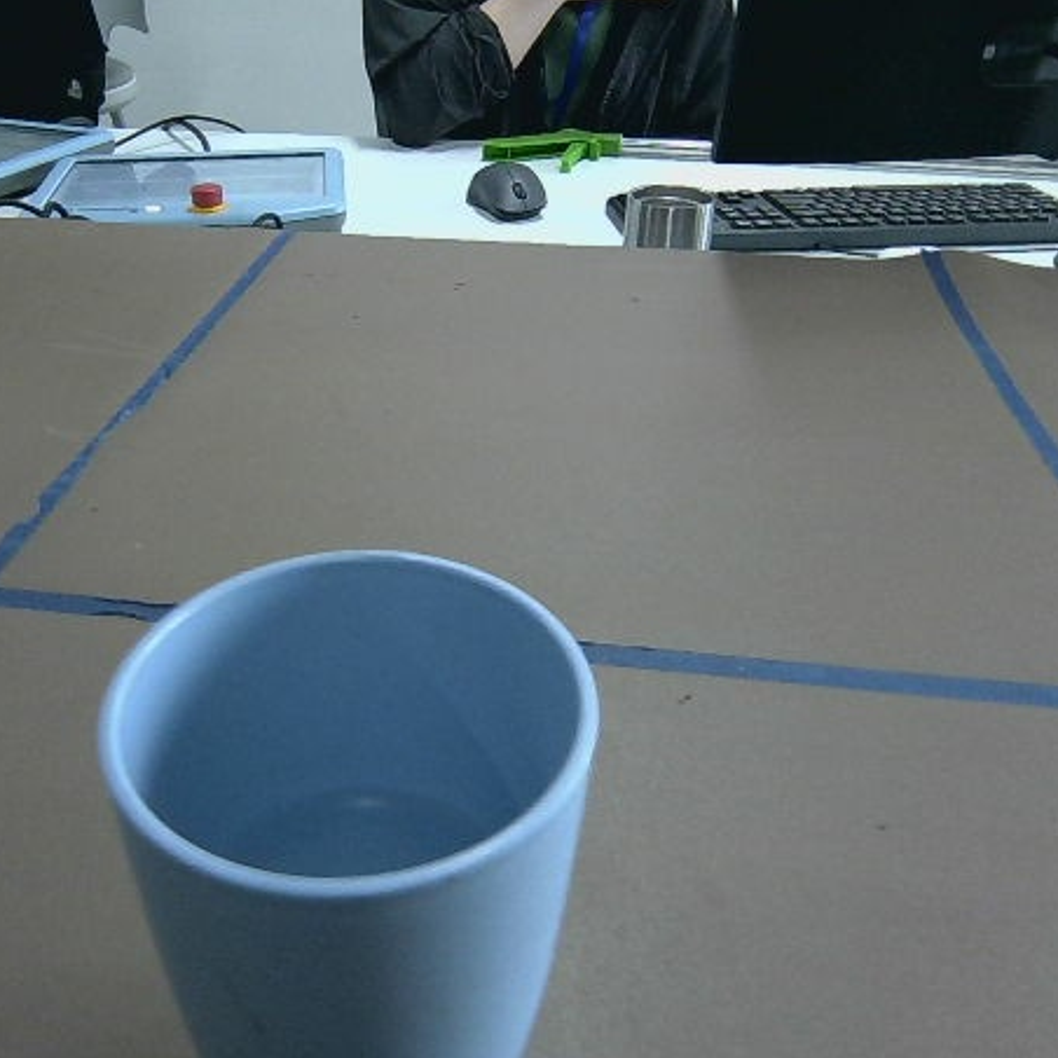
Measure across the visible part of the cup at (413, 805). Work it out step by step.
Actual size ≈ 6.7 cm
Endpoints: (115, 805), (581, 805)
Size in the image = 581 − 115 = 466 px
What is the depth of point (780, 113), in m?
0.70
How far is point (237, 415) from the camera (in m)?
0.49
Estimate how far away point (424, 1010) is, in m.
0.16
